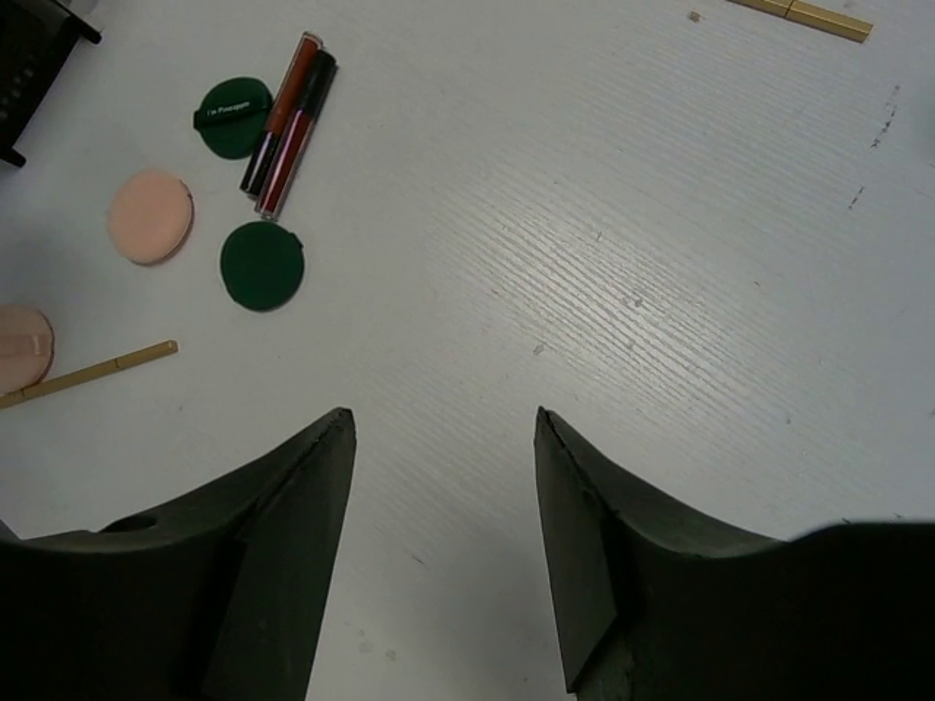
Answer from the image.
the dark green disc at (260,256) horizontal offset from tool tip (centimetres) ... 11.8 left
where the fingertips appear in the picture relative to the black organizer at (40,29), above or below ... below
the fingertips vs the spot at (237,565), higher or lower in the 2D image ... higher
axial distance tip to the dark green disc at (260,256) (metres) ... 0.180
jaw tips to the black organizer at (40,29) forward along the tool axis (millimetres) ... 319
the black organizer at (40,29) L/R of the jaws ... left
